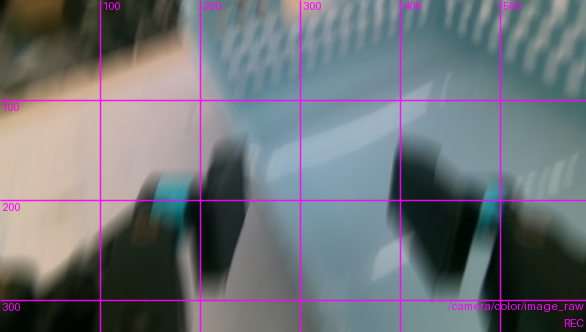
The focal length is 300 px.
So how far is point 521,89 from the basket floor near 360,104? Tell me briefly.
roughly 4.5 inches

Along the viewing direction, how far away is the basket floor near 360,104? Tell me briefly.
I'd say 8.9 inches.

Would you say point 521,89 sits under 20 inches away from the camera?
Yep

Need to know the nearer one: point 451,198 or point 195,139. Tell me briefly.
That's point 451,198.

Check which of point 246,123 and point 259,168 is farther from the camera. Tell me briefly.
My answer is point 246,123.

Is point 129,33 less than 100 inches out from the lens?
Yep

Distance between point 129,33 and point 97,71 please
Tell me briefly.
Just about 45.7 inches.

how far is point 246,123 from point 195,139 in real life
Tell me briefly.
Roughly 1.6 inches in a straight line.

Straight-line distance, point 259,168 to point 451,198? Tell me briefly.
Close to 2.3 inches.

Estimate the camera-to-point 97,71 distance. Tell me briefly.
Around 13.3 inches.

